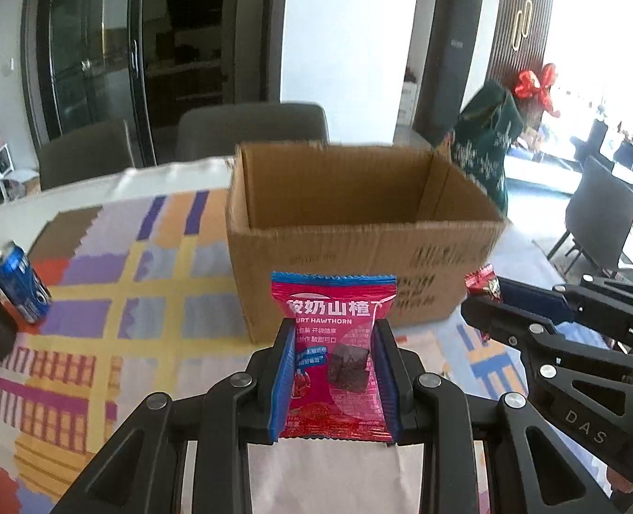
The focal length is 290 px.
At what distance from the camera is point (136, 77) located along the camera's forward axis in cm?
102.4

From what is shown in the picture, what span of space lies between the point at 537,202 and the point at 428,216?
2.691m

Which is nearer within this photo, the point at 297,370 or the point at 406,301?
the point at 297,370

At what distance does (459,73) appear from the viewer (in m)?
2.331

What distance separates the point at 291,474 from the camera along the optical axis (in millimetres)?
189

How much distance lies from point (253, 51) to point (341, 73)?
1.536 ft

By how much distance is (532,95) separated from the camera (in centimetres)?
171.1

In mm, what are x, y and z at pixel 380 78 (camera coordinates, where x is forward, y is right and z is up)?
(1173, 297, 869)

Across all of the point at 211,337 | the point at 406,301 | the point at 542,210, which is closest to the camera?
the point at 406,301

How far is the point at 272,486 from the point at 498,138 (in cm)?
50.6

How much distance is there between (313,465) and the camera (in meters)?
0.196

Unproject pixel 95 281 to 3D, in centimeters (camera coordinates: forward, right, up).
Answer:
(32.3, -32.0, -3.5)

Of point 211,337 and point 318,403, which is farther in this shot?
point 211,337

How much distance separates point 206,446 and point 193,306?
0.286 meters

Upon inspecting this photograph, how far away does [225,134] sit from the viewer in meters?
0.609

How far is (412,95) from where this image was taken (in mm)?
2999

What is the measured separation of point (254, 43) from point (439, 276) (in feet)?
4.750

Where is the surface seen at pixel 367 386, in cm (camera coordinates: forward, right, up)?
(10.1, 1.9, -5.0)

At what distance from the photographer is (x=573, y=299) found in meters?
0.113

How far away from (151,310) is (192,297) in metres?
0.056

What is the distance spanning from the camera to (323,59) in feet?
3.544

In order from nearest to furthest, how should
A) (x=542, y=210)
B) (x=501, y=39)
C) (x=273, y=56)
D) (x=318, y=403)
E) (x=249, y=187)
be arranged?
(x=318, y=403)
(x=249, y=187)
(x=273, y=56)
(x=501, y=39)
(x=542, y=210)

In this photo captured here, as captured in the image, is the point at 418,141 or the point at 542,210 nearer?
the point at 542,210
